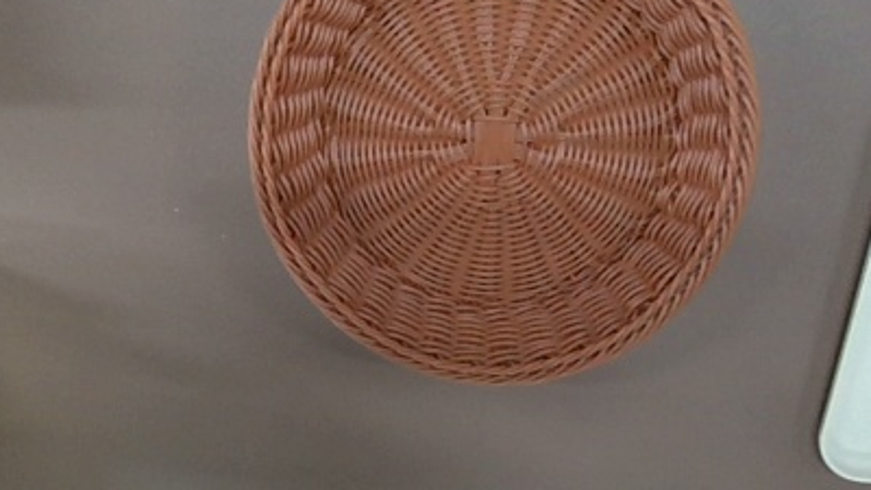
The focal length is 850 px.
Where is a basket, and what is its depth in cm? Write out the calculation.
Position in the image: (506, 125)
Opposite edges: (251, 126), (756, 126)
Span in the image = 756 - 251 = 505 px
Actual span: about 28.7 cm
Depth = focal length * actual span / span in the image = 850 * 28.7 / 505 = 48.3 cm
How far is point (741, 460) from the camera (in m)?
0.597
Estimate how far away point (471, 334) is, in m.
0.553
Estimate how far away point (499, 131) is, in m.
0.522
